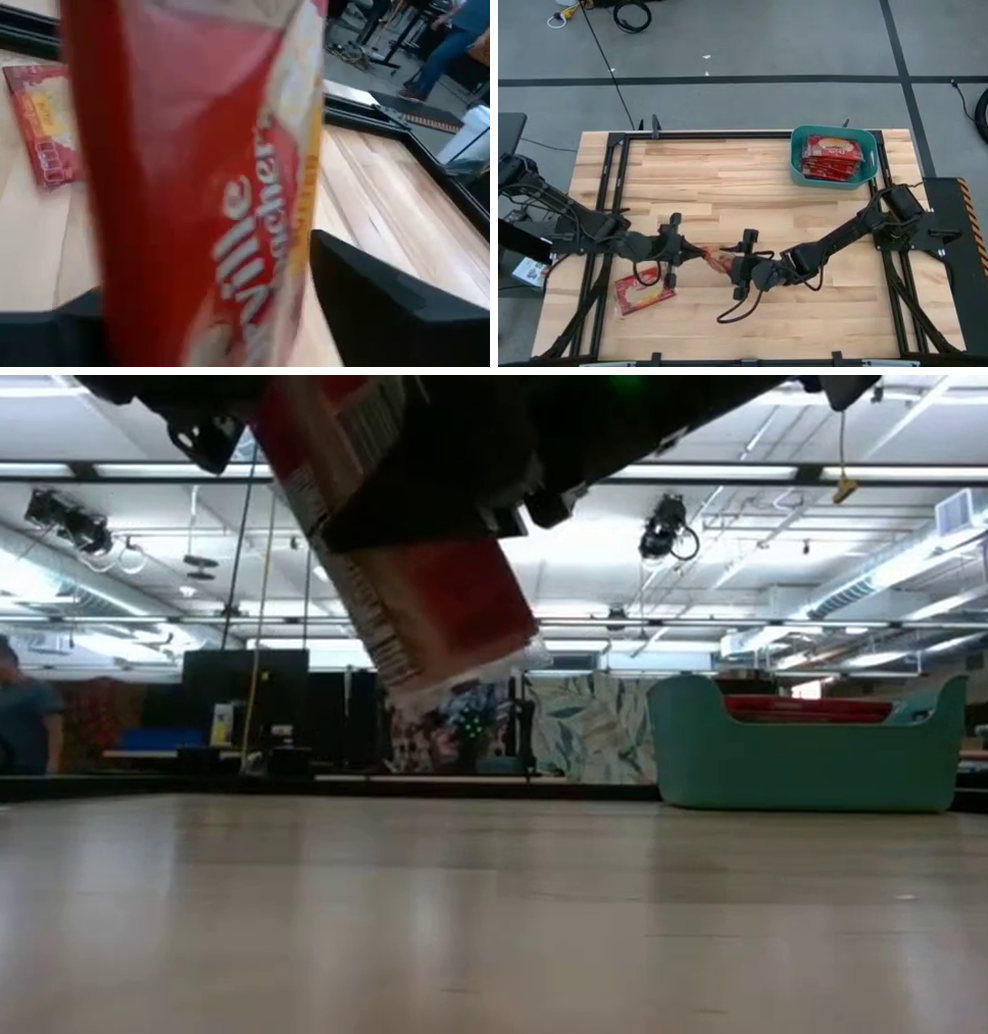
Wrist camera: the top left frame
pixel [243, 338] / the bag at pixel [202, 184] distance (meters): 0.040
depth of pixel [243, 338] (meters): 0.075
depth reading for the bag at pixel [202, 184] (meters): 0.058
farther from lens, pixel [45, 292] or pixel [133, 352]: pixel [45, 292]
pixel [338, 168] distance from lens (meters): 0.454
estimated 3D distance, pixel [22, 200] to pixel [45, 292] (meters): 0.078
depth to pixel [255, 143] (meters): 0.066
